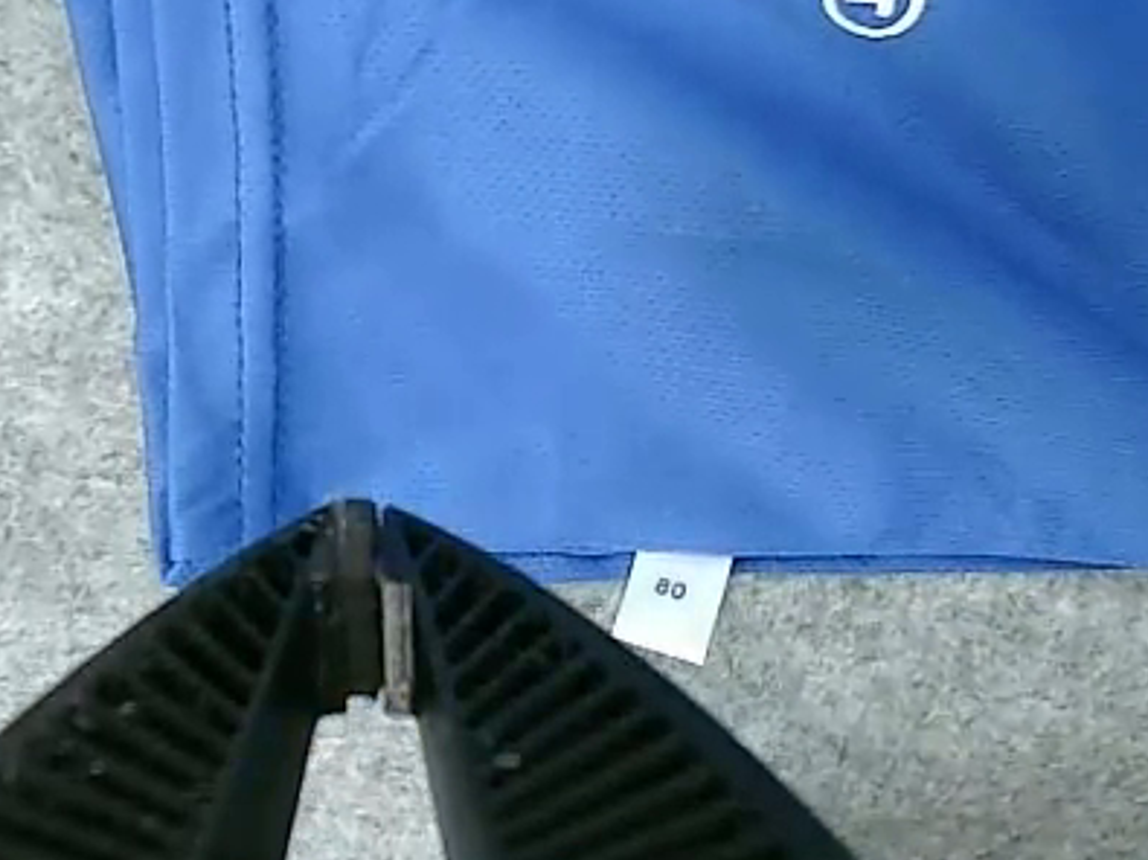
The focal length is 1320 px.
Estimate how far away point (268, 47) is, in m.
0.187
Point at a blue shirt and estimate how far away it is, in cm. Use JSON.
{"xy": [696, 167], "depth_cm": 18.9}
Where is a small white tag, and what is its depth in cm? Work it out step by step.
Pixel: (672, 605)
Opposite edges: (627, 585), (719, 613)
Apparent span = √((719 − 627)² + (613 − 585)²) = 96 px
Actual span ≈ 1.5 cm
Distance = focal length × actual span ÷ apparent span = 1320 × 1.5 ÷ 96 = 20.6 cm
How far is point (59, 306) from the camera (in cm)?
20.1
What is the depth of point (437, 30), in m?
0.186
